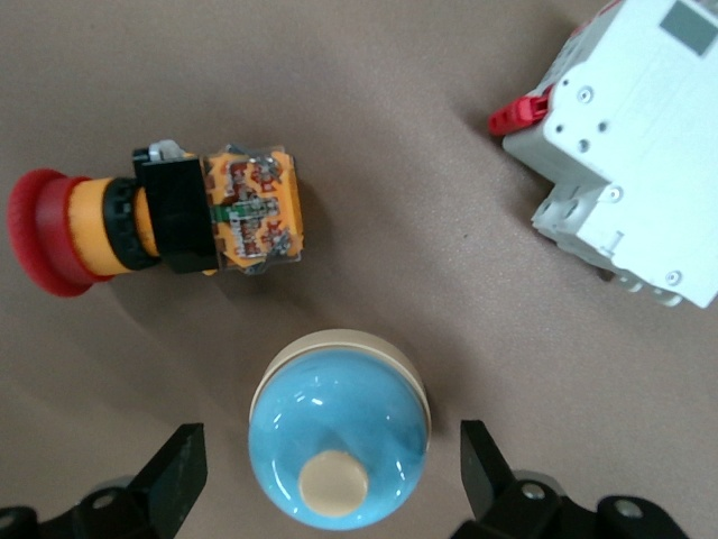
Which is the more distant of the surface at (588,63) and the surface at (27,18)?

surface at (27,18)

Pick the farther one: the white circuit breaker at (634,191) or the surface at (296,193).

surface at (296,193)

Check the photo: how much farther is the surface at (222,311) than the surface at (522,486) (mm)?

49

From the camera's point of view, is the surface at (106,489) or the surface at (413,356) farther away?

surface at (413,356)

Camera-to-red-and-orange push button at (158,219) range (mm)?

119

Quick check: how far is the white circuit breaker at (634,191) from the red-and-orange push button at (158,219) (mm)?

127

